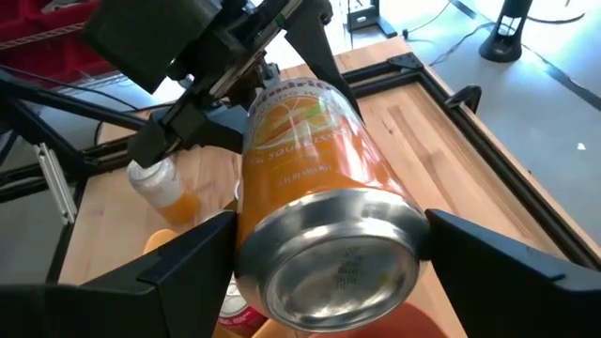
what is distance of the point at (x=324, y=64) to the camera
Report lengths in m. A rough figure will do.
Somewhere near 0.16 m.
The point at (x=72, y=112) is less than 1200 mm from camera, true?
yes
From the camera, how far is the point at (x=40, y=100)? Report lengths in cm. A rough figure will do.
Close to 48 cm.
